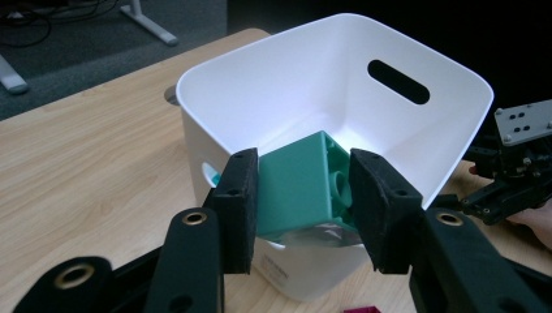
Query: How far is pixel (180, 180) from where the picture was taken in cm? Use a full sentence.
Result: Pixel (180, 180) appears at a camera distance of 31.7 cm.
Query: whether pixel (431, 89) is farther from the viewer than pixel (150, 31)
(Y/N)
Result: N
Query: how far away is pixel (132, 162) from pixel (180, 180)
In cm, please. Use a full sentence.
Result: The distance separating pixel (180, 180) and pixel (132, 162) is roughly 6.0 cm.
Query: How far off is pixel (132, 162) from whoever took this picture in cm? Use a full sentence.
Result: From the lens, pixel (132, 162) is about 32.0 cm away.
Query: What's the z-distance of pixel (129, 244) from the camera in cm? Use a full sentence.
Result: The depth at pixel (129, 244) is 26.3 cm.
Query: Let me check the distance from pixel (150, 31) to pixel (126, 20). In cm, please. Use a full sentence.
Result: In the real scene, pixel (150, 31) and pixel (126, 20) are separated by 19.6 cm, point to point.
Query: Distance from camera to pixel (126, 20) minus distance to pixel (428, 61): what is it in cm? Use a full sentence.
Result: The depth offset of pixel (126, 20) relative to pixel (428, 61) is 138.4 cm.
